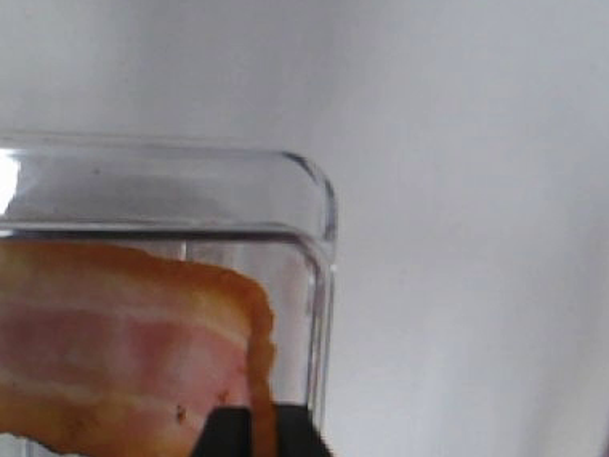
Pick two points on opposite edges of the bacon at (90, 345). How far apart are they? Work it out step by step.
Actual size ≈ 4.3 cm
Edge pixels: (72, 453), (107, 246)
Size in the image = √((107 - 72)² + (453 - 246)²) = 210 px
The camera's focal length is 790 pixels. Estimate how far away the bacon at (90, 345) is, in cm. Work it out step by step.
Depth = focal length · actual size / size in the image = 790 · 4.3 / 210 = 16.2 cm
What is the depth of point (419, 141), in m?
0.174
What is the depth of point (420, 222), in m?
0.179
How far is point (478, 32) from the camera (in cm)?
17.1
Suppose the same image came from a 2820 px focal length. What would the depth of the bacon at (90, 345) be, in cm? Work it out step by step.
Depth = focal length · actual size / size in the image = 2820 · 4.3 / 210 = 57.7 cm
